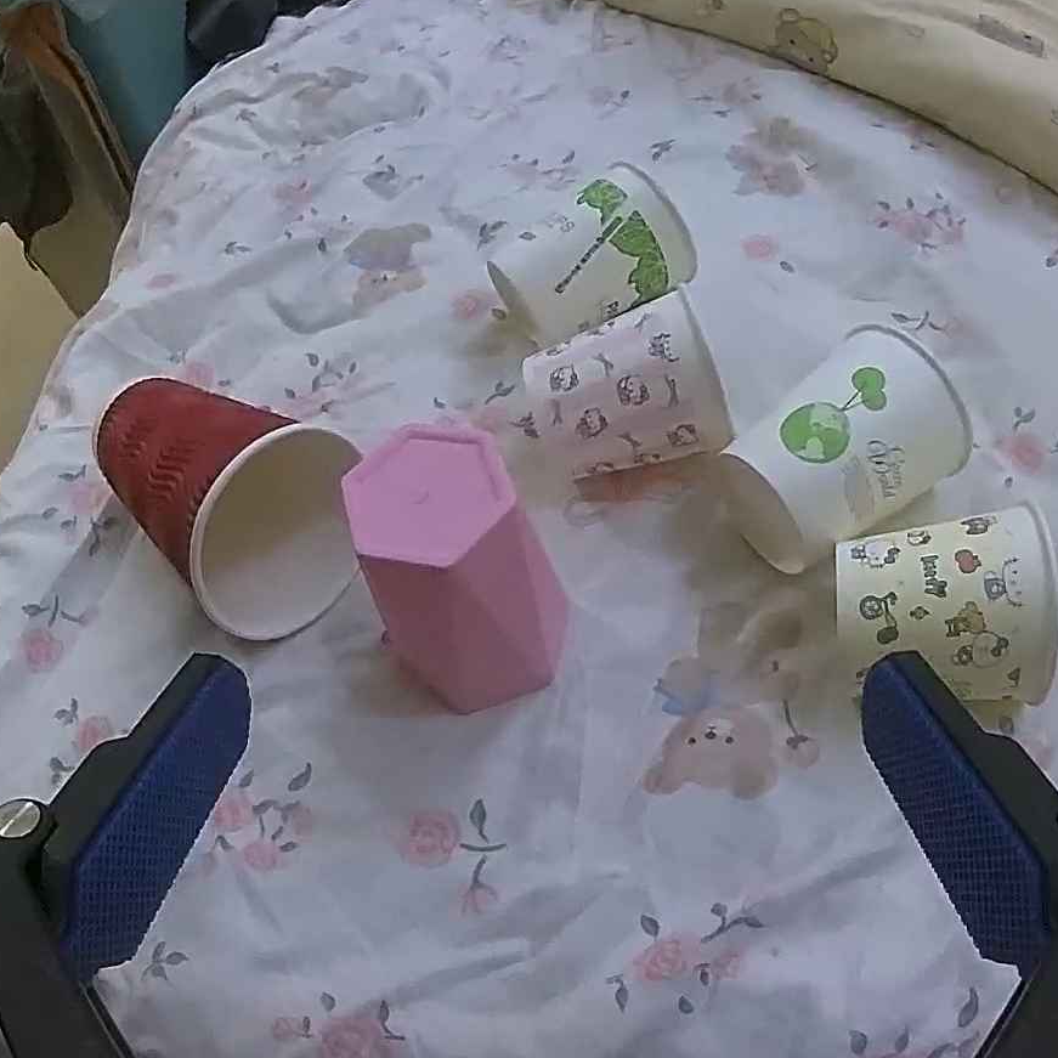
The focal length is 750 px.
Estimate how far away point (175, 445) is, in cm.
25.8
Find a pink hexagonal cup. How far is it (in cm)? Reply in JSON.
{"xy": [459, 573], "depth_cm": 19.7}
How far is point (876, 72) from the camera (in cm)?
42.9
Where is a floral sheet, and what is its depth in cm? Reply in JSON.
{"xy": [499, 957], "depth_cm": 19.6}
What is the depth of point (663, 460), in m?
0.31
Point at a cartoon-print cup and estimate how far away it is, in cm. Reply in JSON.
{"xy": [871, 431], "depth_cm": 24.1}
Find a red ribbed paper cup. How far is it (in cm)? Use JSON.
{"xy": [243, 536], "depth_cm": 28.6}
